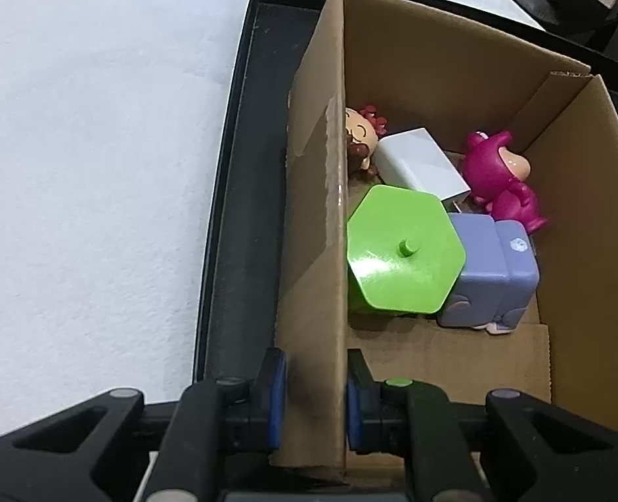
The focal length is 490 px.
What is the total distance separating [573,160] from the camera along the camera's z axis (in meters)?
0.25

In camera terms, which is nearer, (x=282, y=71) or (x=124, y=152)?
(x=124, y=152)

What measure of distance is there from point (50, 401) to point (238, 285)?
0.11 meters

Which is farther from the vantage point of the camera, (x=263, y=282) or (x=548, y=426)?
(x=263, y=282)

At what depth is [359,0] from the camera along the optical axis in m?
0.21

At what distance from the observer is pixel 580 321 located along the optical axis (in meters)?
0.23

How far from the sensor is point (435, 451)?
74 mm

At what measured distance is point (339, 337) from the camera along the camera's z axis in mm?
132

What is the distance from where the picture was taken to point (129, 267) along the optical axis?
0.23m

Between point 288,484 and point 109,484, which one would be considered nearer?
point 109,484

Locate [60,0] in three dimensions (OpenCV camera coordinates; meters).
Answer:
(-0.198, -0.197, 0.313)

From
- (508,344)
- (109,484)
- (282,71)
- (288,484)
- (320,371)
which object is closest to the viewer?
(109,484)

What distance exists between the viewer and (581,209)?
9.32 inches

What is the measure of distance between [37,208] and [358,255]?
0.573 ft

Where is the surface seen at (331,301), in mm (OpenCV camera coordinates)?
(7, 15, 140)

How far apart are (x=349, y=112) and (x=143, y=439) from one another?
0.20m

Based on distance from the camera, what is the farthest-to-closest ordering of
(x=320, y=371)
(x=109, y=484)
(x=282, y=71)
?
(x=282, y=71)
(x=320, y=371)
(x=109, y=484)

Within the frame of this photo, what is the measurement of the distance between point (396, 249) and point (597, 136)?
137 millimetres

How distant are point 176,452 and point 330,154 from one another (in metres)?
0.12

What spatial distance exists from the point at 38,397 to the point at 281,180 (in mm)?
173

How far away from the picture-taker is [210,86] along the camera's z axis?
0.30 metres

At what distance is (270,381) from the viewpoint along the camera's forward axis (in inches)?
4.67

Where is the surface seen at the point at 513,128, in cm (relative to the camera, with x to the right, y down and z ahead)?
(12.6, -7.6, 27.6)
